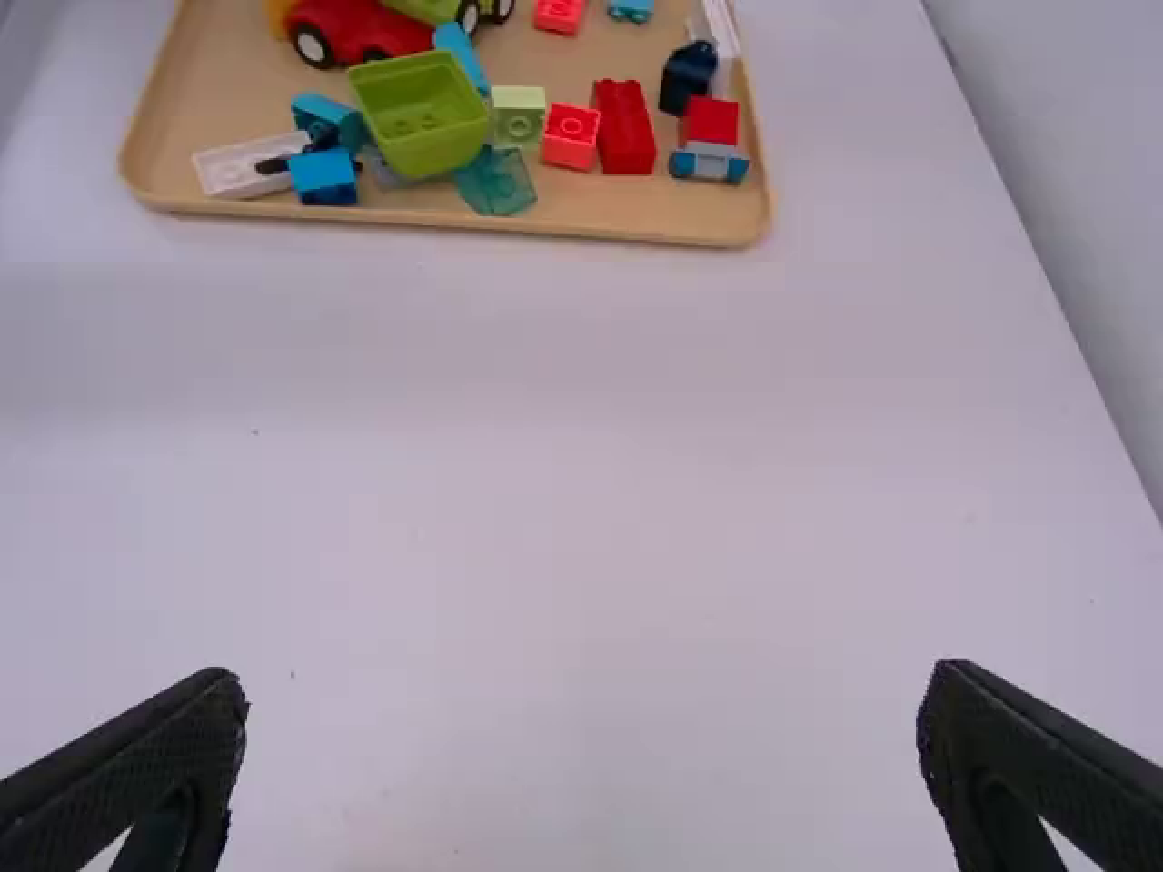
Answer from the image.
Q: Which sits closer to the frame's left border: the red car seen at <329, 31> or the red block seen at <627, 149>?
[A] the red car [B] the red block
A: A
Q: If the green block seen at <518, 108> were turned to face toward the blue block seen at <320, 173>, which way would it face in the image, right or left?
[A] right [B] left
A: B
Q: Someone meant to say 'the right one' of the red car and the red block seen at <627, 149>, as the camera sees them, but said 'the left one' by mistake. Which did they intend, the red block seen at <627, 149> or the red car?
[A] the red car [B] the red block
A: B
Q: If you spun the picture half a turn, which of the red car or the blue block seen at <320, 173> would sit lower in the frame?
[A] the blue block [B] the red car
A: B
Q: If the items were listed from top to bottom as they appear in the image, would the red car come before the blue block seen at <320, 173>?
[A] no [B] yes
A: B
